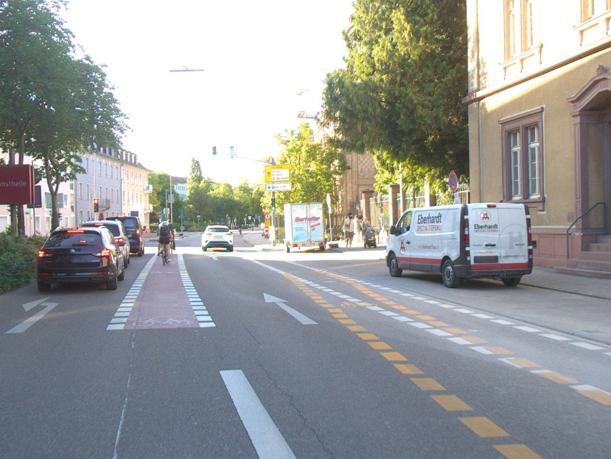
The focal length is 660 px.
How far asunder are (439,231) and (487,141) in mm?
8462

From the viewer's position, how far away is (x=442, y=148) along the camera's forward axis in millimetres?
28104

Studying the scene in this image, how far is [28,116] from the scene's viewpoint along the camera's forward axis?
2553 cm

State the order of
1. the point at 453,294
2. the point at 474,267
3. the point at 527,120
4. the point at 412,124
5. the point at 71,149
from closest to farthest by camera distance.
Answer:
the point at 453,294
the point at 474,267
the point at 527,120
the point at 412,124
the point at 71,149

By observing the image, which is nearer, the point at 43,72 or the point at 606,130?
the point at 606,130

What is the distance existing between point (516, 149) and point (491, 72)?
3.05 metres

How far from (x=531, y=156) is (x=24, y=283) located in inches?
616

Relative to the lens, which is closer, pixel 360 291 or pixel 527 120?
pixel 360 291

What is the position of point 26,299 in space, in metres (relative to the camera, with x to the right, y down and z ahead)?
(-5.98, 1.42, 14.15)

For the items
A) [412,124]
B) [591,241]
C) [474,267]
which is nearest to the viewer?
[474,267]

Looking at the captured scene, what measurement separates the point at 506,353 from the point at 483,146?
678 inches

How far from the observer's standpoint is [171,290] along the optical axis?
51.7ft

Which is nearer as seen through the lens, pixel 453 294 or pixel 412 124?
pixel 453 294

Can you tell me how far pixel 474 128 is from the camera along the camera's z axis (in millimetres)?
24821

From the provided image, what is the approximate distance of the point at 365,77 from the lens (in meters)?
25.9

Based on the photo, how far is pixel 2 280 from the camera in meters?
15.1

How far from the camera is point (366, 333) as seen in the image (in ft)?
31.4

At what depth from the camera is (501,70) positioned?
899 inches

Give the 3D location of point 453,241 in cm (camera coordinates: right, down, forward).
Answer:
(354, 27, 1600)

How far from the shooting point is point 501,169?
2298cm

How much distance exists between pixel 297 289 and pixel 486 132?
37.5 ft

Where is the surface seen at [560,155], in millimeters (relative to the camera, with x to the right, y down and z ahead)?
(7448, -2051, 19512)

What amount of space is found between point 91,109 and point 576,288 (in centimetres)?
1829
